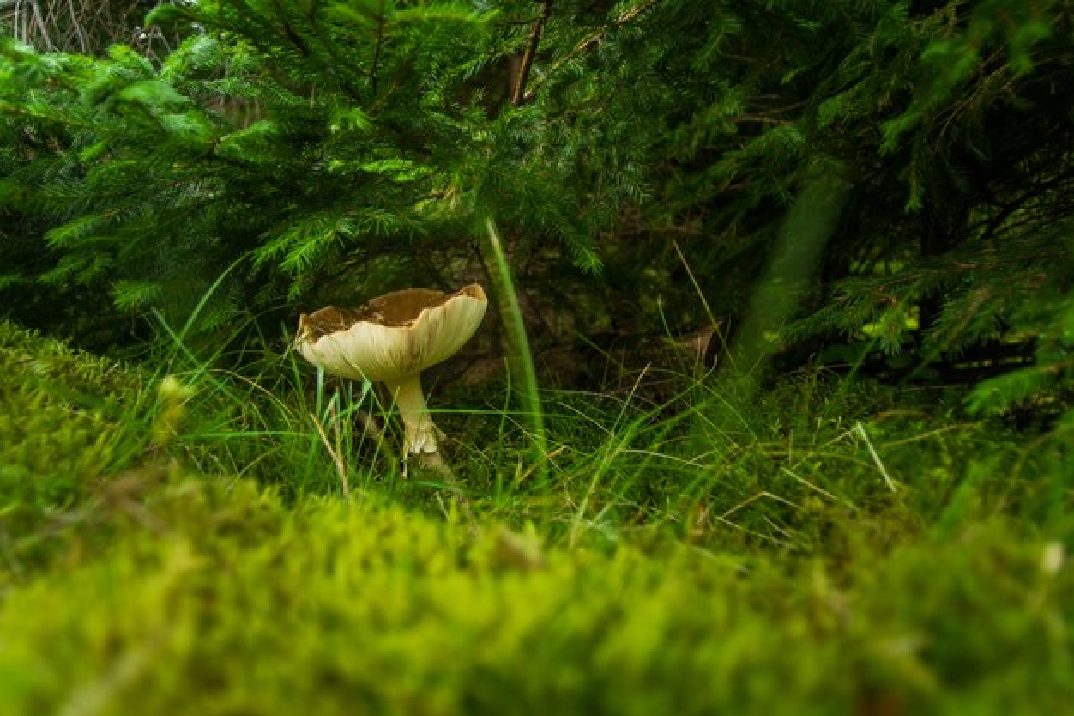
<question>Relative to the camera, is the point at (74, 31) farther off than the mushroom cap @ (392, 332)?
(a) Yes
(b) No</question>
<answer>a</answer>
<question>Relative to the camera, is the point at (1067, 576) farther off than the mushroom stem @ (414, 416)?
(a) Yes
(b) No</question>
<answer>b</answer>
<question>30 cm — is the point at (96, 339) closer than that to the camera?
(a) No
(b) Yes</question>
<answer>a</answer>
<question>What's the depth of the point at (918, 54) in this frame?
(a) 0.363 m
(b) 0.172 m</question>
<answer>a</answer>
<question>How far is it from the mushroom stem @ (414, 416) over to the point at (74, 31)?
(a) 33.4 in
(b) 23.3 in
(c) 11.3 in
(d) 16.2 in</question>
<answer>d</answer>
